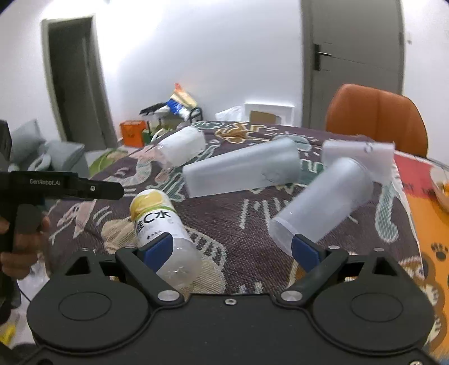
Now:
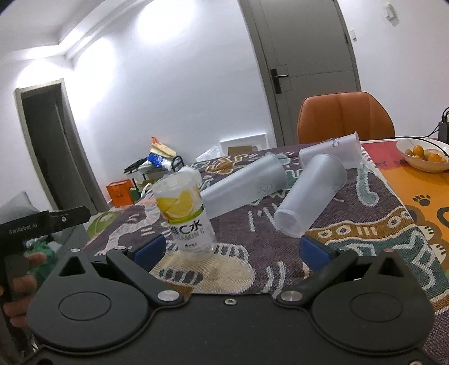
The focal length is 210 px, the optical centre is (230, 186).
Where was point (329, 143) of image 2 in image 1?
[360, 145]
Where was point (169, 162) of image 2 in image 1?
[187, 112]
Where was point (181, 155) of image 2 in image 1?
[202, 107]
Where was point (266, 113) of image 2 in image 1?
[299, 86]
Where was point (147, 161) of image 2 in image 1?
[166, 106]
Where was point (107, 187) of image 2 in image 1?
[121, 124]
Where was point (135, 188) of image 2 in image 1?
[148, 131]
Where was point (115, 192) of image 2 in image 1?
[127, 131]
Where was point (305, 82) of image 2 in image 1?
[347, 67]
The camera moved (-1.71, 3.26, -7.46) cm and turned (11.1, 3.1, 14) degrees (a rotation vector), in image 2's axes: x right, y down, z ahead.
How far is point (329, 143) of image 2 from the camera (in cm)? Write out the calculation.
Same point in image 1: (360, 145)
Lens distortion: too large to triangulate
Depth ≈ 43.3 cm
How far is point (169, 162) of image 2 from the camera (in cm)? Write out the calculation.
Same point in image 1: (187, 112)
Lens distortion: too large to triangulate
Depth ≈ 203.3 cm
